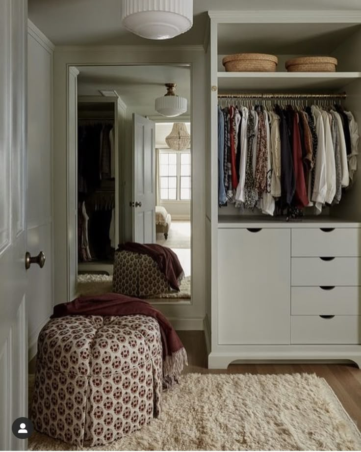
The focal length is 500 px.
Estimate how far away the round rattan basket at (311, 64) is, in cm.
334.8
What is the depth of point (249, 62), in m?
3.314
